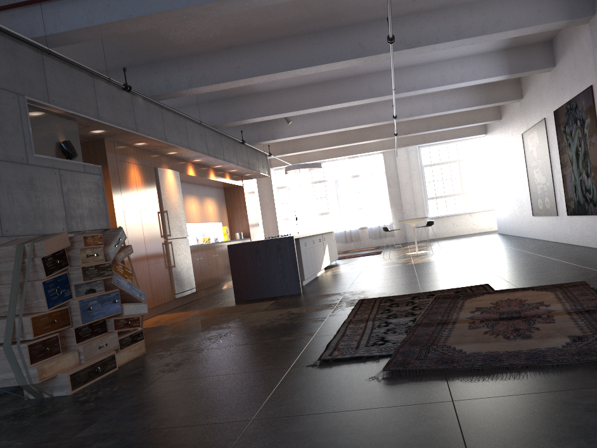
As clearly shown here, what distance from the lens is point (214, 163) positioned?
12.2 metres

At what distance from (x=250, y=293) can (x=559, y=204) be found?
682cm

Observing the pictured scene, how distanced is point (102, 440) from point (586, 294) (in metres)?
4.38

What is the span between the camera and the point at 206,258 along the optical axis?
454 inches

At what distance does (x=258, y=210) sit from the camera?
77.0 ft

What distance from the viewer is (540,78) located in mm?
11796

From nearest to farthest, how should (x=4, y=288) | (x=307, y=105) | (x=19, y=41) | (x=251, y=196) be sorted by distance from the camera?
(x=4, y=288), (x=19, y=41), (x=307, y=105), (x=251, y=196)

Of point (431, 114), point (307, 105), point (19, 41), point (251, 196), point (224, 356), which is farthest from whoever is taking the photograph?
point (251, 196)

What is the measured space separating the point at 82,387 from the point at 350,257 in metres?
13.3

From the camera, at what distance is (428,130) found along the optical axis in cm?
1675

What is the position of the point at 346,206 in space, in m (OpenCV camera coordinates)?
(1.97, -0.69, 22.76)

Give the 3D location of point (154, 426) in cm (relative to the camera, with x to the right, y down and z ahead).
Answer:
(-83, 117, 327)

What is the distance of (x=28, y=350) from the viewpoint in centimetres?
421

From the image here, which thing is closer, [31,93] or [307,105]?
[31,93]

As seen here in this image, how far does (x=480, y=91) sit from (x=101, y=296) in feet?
37.0

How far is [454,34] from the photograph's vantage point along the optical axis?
8.21 m

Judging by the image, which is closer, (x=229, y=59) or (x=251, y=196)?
(x=229, y=59)

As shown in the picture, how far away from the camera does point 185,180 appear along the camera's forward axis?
1217 centimetres

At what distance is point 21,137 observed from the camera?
5607 millimetres

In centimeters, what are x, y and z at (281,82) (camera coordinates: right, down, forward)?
(-33, -278, 1115)

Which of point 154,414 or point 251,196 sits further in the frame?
point 251,196

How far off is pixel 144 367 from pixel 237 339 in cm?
105

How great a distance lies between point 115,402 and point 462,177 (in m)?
20.2
